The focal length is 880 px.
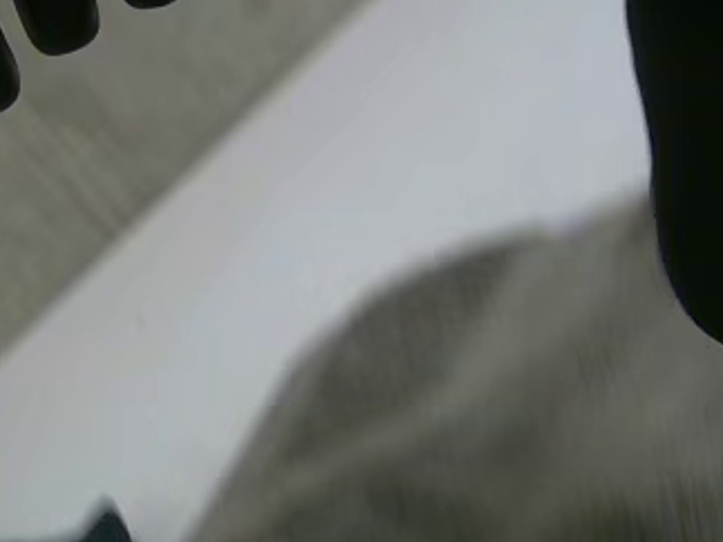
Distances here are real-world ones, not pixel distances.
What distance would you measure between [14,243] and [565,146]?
0.404m

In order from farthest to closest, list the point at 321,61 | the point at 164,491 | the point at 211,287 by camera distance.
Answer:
the point at 321,61 > the point at 211,287 > the point at 164,491

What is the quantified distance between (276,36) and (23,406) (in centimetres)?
36.2

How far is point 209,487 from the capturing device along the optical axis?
0.353 metres

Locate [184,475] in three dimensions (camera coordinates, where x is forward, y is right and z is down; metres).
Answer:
(0.369, -0.075, 0.086)

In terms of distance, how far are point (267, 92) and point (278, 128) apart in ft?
0.306

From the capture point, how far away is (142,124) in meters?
0.657

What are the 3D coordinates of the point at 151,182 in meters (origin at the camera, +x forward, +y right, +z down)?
(0.668, -0.163, -0.069)

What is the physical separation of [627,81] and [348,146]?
18.1cm

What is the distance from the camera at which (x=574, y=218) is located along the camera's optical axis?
0.351m

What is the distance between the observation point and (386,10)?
2.331 ft

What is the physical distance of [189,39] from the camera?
2.199 ft

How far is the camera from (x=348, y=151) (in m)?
0.526

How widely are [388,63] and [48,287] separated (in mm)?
294

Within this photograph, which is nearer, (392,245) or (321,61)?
(392,245)

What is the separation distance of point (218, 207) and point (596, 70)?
10.53 inches

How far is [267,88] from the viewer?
717mm

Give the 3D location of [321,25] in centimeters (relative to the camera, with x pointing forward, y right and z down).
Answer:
(73.9, -3.5, -20.9)

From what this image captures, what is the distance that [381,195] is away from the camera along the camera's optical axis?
1.499ft

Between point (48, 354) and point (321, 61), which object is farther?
point (321, 61)

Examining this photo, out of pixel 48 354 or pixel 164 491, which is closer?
pixel 164 491

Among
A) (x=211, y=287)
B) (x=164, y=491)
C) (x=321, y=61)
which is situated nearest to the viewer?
(x=164, y=491)

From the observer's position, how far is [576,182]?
0.368m
